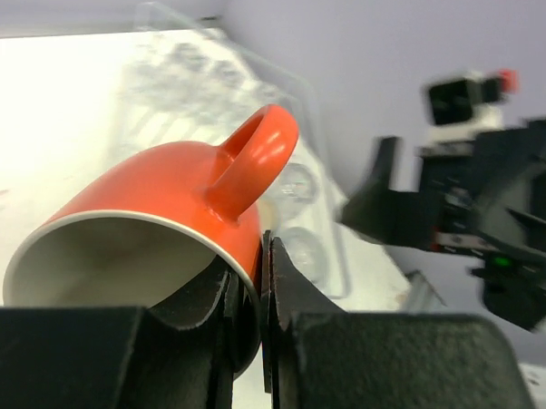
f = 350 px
i need the depth for the glossy orange-red handled mug seen at (168, 187)
Answer in cm. Answer: Close to 11.4 cm.
i need the depth for the spot at (180, 190)
Answer in cm. Answer: Close to 11.5 cm.
i need the depth for the spot at (24, 19)
Answer in cm. Answer: Close to 50.5 cm.
i need the depth for the spot at (98, 85)
Answer in cm. Answer: Close to 51.3 cm.
